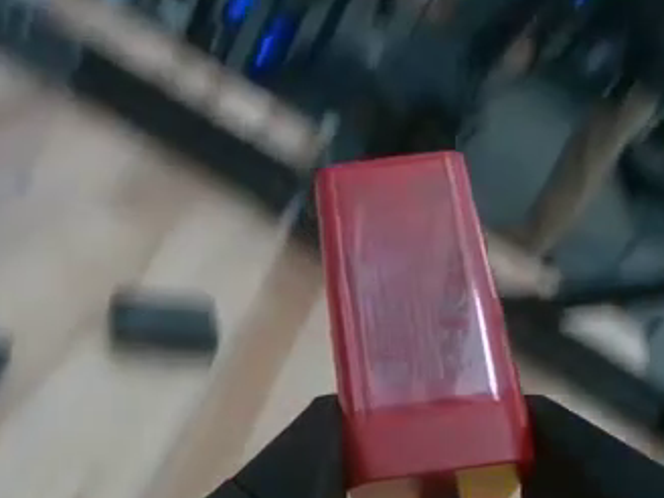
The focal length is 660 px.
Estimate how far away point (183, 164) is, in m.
0.553
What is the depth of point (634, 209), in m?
2.823
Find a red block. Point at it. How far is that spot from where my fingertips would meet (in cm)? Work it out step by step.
Where the fingertips would meet: at (439, 427), depth ≈ 11.0 cm
Red block: at (430, 395), depth ≈ 9.5 cm
Forward = object depth - fingertip depth = 9.5 - 11.0 = -1.5 cm
Right of the fingertips ≈ -0.3 cm
Down from the fingertips ≈ -0.7 cm
Distance = sqrt(forward^2 + right^2 + down^2) = sqrt((-1.5)^2 + (-0.3)^2 + (-0.7)^2) = 1.7 cm
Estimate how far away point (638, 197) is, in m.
2.800
